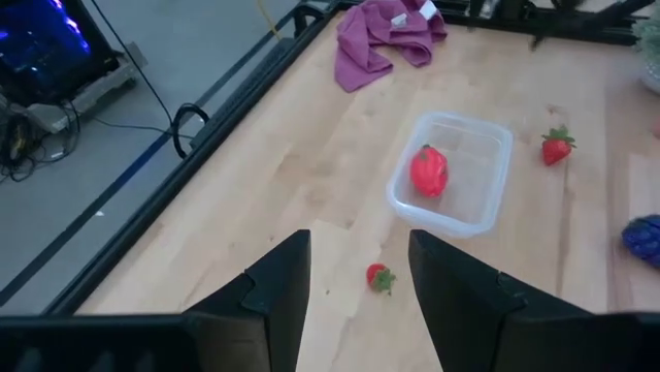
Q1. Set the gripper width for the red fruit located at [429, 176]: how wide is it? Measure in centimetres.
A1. 5.3 cm

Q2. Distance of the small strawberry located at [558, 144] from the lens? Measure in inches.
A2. 17.1 in

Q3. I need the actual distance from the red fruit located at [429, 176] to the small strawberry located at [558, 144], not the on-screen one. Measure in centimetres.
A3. 18.7 cm

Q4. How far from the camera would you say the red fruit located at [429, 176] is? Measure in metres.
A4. 0.403 m

